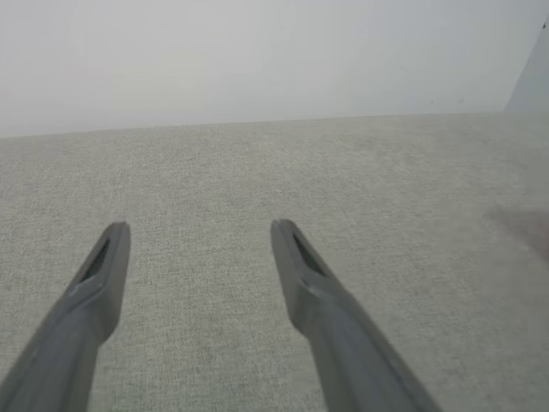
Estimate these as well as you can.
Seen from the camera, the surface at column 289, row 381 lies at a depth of 7.3 inches.
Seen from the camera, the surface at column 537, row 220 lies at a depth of 11.9 inches.
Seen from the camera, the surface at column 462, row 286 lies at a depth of 9.6 inches.
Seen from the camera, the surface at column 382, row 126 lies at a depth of 17.1 inches.
